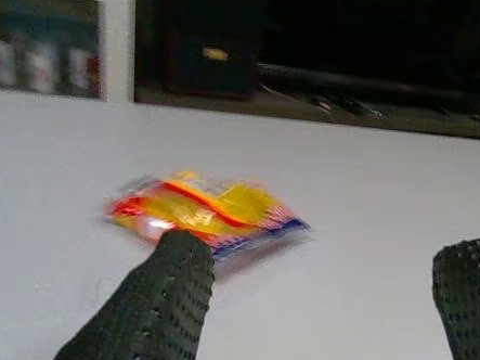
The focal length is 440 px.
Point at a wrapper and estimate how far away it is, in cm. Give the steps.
Pixel: (208, 210)
Opposite edges: (115, 199), (289, 230)
Size in the image = √((289 - 115)² + (230 - 199)²) = 177 px
True size ≈ 12.9 cm
Depth = focal length · true size / size in the image = 440 · 12.9 / 177 = 32.1 cm
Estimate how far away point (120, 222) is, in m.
0.30
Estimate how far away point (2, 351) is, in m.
0.19
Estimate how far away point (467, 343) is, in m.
0.09
